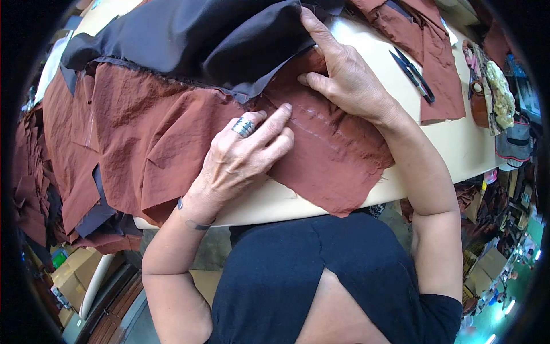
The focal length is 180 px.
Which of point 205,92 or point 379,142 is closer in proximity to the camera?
point 205,92

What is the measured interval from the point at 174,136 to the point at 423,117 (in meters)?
0.337

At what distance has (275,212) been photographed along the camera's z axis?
239 mm

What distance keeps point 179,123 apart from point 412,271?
33.6 cm

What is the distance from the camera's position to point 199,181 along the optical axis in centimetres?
18.1

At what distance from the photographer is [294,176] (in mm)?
219

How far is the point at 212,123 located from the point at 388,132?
19.9cm

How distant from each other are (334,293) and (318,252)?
5.1cm

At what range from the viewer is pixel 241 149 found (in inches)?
6.19

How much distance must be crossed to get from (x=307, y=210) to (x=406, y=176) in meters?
0.141

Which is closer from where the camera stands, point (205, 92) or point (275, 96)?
point (205, 92)

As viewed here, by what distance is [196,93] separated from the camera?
0.555 ft

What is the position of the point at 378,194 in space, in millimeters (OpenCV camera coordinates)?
(139, 20, 225)

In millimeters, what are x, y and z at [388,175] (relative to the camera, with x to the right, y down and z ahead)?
(151, -7, 217)

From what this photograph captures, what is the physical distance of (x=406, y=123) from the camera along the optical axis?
139 mm

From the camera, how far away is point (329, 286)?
0.159m

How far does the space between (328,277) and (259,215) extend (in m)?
0.125

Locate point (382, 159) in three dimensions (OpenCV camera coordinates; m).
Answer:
(0.136, -0.027, 0.207)

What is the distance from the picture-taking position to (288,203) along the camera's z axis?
0.233 m

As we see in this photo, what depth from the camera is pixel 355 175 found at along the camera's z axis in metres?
0.217
